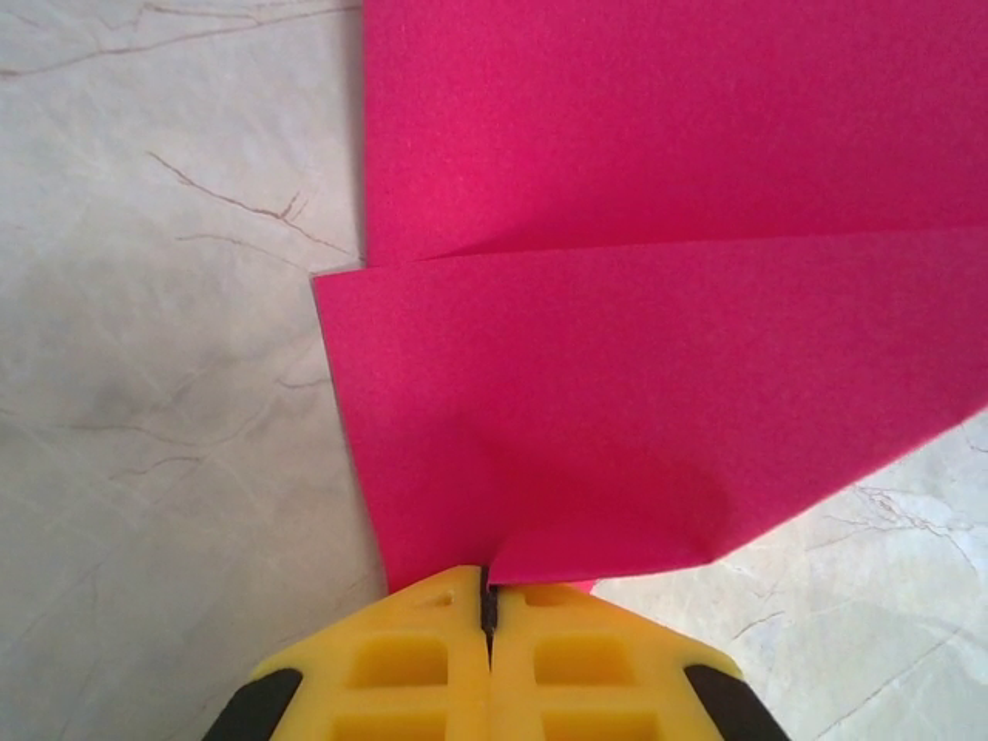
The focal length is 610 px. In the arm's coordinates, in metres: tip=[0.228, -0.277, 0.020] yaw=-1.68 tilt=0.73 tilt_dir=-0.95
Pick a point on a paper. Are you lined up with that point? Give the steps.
Paper: at (622, 409)
Where the gripper would land if it went straight down: (474, 593)
Gap right in the picture ≈ 0.020 m
Gap up in the picture ≈ 0.029 m
Picture right, in the arm's axes = (cos(yaw), sin(yaw)) = (cos(-1.68), sin(-1.68)) = (-0.109, -0.994)
Picture up, in the arm's axes = (-sin(yaw), cos(yaw)) = (0.994, -0.109)
Move = gap right × picture right + gap up × picture up = 0.020 × (-0.109, -0.994) + 0.029 × (0.994, -0.109) = (0.027, -0.023) m
Goal = tip + move = (0.228, -0.277) + (0.027, -0.023) = (0.255, -0.300) m
Distance to move = √(0.027² + (-0.023)²) = 0.035 m
Lined up (within 0.02 m)? 0.035 ≥ 0.02, so no
